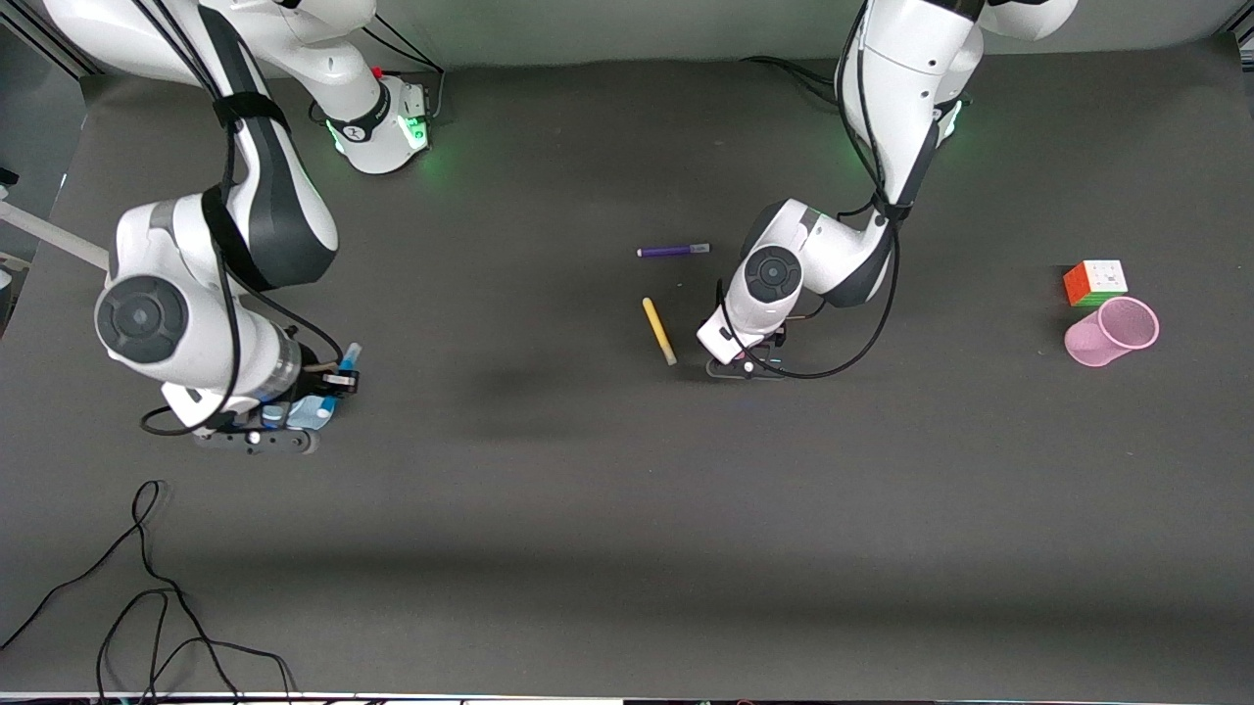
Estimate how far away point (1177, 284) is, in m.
1.11
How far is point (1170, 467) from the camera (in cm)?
100.3
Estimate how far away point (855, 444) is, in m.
1.04
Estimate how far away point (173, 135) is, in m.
1.33
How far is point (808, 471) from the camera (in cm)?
102.8
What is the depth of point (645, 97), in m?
1.29
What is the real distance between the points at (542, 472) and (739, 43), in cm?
94.9
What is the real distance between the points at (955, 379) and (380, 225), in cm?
107.5
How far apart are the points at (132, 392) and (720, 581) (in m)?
1.07
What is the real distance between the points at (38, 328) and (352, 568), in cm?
79.2
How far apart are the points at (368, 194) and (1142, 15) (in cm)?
154.7
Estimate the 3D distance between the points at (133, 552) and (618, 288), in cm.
90.4
